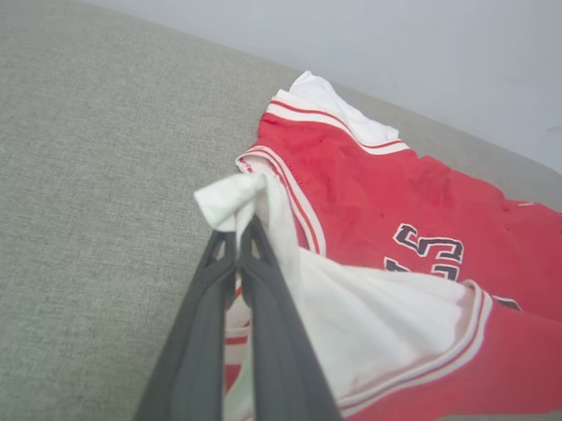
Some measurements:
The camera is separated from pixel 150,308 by 15.5 centimetres.
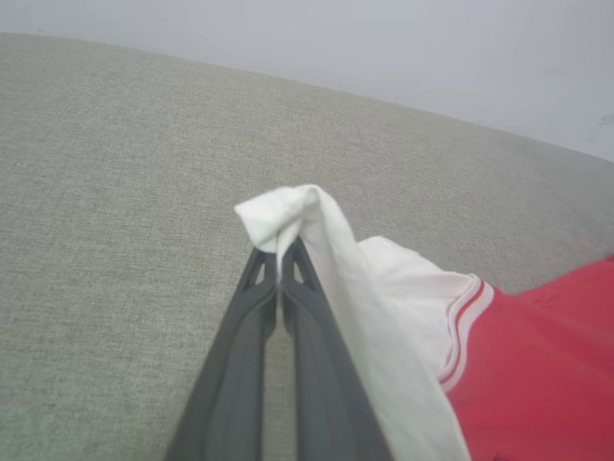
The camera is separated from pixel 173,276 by 17.8 centimetres.
